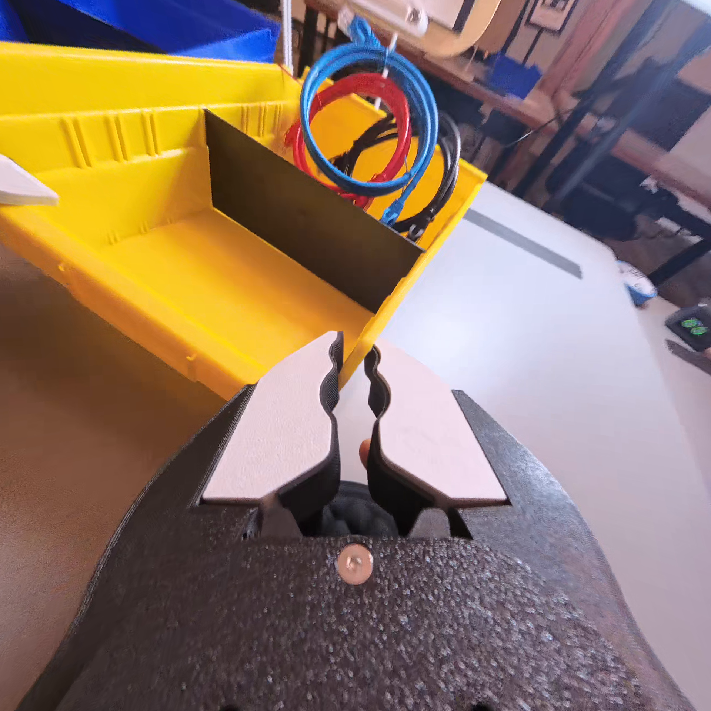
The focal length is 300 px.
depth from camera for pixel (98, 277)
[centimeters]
13.6 cm
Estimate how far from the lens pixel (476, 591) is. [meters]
0.046 m
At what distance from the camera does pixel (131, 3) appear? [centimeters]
36.2 cm
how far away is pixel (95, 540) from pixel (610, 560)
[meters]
0.329 m
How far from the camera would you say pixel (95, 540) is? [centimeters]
14.4 cm
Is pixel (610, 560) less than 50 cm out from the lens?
Yes
